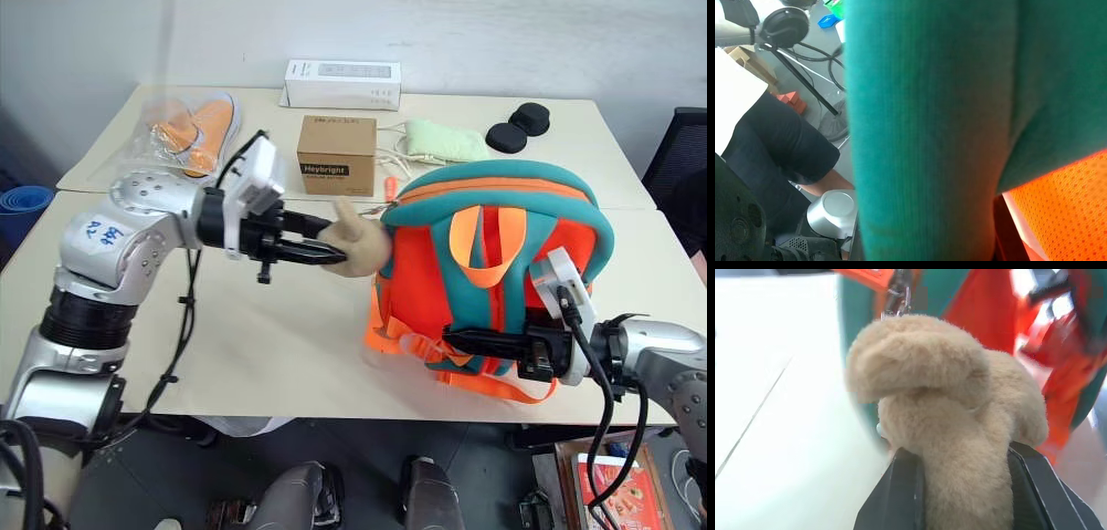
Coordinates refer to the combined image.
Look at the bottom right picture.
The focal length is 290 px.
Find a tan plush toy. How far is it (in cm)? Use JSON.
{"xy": [949, 441], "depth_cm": 7.7}
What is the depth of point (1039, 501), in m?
0.063
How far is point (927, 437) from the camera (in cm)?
7.8
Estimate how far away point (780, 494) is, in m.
0.281
